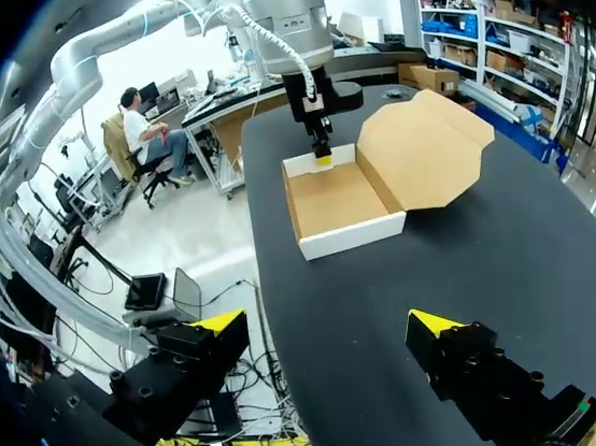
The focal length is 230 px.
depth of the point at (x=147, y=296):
86.1 cm
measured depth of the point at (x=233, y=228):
152.0 cm
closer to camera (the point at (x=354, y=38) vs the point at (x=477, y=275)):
The point at (x=477, y=275)
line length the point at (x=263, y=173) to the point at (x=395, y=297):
37.1 cm
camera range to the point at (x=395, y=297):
24.1 cm
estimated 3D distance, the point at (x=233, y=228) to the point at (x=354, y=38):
311.4 cm
